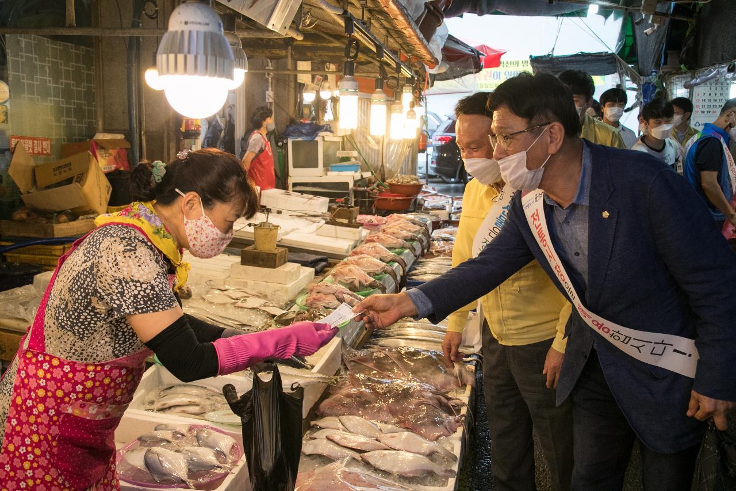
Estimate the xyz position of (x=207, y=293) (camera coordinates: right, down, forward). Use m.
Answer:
(-1.26, 0.38, 4.78)

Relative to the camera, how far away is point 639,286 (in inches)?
90.9

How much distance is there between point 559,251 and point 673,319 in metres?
0.50

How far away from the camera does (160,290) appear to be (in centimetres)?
195

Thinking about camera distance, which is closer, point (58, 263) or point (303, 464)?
point (58, 263)

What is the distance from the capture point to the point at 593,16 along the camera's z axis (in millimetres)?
16062

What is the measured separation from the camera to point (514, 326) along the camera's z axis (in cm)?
316

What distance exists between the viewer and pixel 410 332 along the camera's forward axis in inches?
191

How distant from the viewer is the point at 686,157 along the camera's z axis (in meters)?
6.98

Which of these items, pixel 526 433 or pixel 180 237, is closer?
pixel 180 237

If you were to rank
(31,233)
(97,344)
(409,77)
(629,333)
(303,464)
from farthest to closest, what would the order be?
(409,77)
(31,233)
(303,464)
(629,333)
(97,344)

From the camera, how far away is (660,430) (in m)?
2.37

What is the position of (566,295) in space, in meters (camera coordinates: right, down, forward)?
(0.88, 0.22, 2.70)

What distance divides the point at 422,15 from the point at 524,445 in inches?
205

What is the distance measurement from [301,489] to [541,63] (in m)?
14.6

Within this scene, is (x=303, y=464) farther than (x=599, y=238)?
Yes

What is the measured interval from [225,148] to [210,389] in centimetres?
721

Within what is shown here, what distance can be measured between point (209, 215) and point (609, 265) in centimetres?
152

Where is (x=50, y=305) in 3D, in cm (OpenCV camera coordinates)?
(-104, 20, 199)

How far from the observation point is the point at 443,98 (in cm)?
3712

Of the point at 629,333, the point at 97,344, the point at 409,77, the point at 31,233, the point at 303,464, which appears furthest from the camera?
the point at 409,77

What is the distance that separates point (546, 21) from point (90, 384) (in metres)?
18.9

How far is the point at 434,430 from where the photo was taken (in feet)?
10.7
